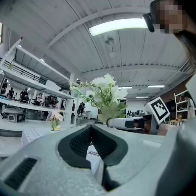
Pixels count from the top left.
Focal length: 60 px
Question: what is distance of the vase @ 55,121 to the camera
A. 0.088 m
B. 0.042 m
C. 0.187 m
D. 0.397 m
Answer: D.

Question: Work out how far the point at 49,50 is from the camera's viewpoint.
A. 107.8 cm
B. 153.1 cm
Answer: A.

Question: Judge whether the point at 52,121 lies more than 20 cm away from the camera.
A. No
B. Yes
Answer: B.

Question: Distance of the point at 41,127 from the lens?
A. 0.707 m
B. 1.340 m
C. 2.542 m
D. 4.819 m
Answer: A.

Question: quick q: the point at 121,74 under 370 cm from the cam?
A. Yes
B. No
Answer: A.

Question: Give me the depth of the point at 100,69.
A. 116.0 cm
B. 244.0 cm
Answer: B.

